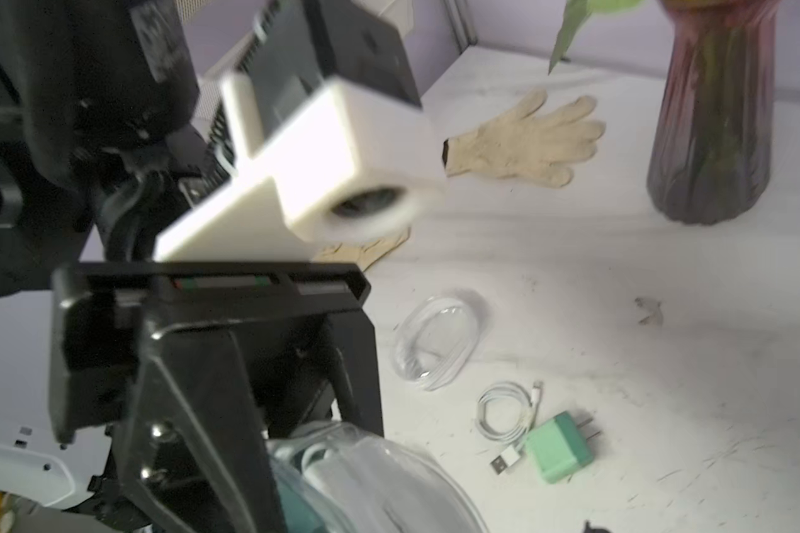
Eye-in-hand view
Teleop here, how wide is the mint-green charger so I can set the jaws? Answer in a sentence. To fit around the mint-green charger, the fingers should spread 0.046 metres.
Depth estimate for the mint-green charger, please. Answer in a sentence. Measured from the camera, the mint-green charger is 0.356 metres away.
